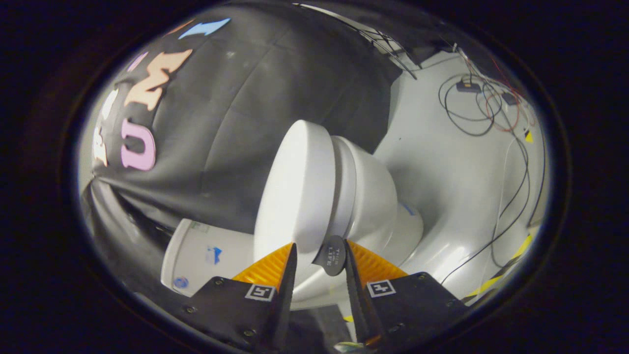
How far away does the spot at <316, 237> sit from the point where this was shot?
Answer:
~14.6 cm
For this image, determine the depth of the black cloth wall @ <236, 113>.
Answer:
~53.1 cm
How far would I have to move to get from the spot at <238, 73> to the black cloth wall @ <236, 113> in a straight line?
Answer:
~20.2 cm
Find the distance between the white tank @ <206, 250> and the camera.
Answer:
~37.8 cm
